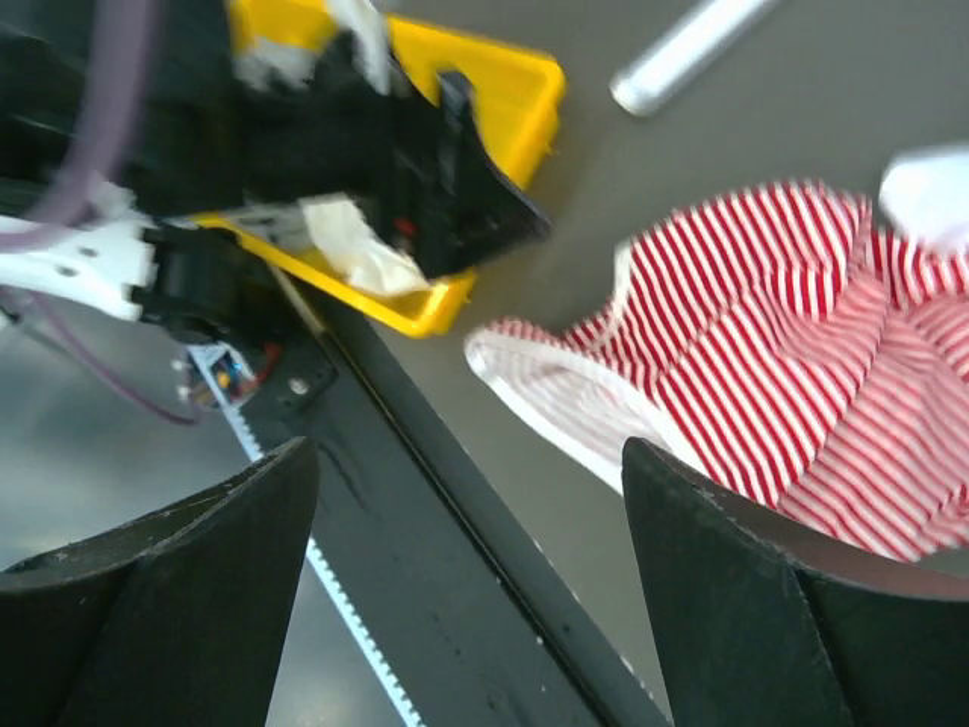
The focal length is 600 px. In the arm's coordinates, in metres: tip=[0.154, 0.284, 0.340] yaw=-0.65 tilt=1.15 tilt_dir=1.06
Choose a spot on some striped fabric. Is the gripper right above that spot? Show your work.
Striped fabric: pixel (778, 340)
Where the gripper would land: (602, 501)
Offset right in the picture ≈ 0.123 m
Offset up in the picture ≈ 0.095 m
Picture right, in the arm's axes = (cos(yaw), sin(yaw)) = (cos(-0.65), sin(-0.65)) = (0.796, -0.605)
Picture up, in the arm's axes = (-sin(yaw), cos(yaw)) = (0.605, 0.796)
Move = offset right · picture right + offset up · picture up = 0.123 · (0.796, -0.605) + 0.095 · (0.605, 0.796) = (0.155, 0.001) m
Target = tip + move = (0.154, 0.284) + (0.155, 0.001) = (0.309, 0.285) m
Length of the move = √(0.155² + 0.001²) = 0.155 m
Lined up (within 0.02 m)? 0.155 ≥ 0.02, so no
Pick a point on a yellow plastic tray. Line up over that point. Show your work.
Yellow plastic tray: pixel (520, 84)
Where the gripper would land: (602, 501)
Offset right in the picture ≈ -0.045 m
Offset up in the picture ≈ 0.344 m
Picture right, in the arm's axes = (cos(yaw), sin(yaw)) = (cos(-0.65), sin(-0.65)) = (0.796, -0.605)
Picture up, in the arm's axes = (-sin(yaw), cos(yaw)) = (0.605, 0.796)
Move = offset right · picture right + offset up · picture up = -0.045 · (0.796, -0.605) + 0.344 · (0.605, 0.796) = (0.172, 0.301) m
Target = tip + move = (0.154, 0.284) + (0.172, 0.301) = (0.326, 0.585) m
Length of the move = √(0.172² + 0.301²) = 0.347 m
Lined up before moving (within 0.02 m)? 0.347 ≥ 0.02, so no
